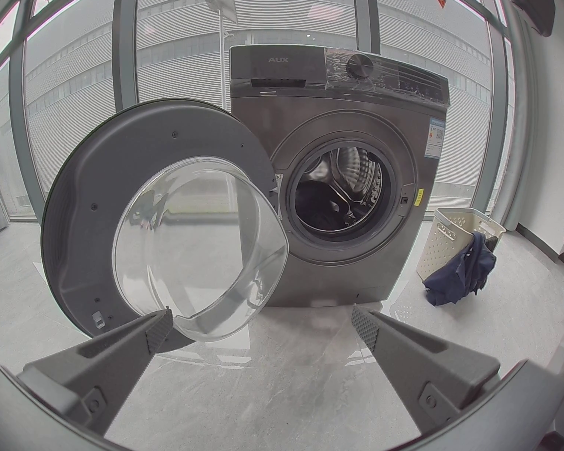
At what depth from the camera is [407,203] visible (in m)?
0.531

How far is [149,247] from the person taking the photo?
0.217m

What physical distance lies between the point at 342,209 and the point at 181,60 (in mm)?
1270

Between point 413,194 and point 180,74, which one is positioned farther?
point 180,74

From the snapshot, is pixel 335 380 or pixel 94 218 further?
pixel 335 380

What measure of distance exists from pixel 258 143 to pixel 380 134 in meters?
0.314

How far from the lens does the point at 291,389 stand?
18.55 inches

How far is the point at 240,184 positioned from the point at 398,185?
1.477ft

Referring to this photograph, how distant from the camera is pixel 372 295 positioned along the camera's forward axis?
0.725 m

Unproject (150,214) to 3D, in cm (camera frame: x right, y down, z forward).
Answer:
(-16.5, -1.2, 20.9)

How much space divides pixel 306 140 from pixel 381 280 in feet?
1.897

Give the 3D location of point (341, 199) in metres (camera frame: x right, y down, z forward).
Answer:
(0.262, -0.110, 0.824)

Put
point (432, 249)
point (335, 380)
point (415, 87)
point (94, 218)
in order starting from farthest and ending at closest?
point (432, 249) > point (335, 380) > point (415, 87) > point (94, 218)

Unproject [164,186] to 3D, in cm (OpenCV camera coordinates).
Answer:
(-15.0, -5.0, 21.4)

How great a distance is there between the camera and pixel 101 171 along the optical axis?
0.460 ft

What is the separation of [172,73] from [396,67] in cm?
121.1

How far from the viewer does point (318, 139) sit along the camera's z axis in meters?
0.433

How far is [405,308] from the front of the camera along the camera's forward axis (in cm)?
73.0

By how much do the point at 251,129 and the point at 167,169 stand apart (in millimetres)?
259

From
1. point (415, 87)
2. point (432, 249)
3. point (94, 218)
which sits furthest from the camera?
point (432, 249)

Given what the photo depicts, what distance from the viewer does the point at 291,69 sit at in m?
0.337

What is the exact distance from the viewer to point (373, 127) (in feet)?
1.379
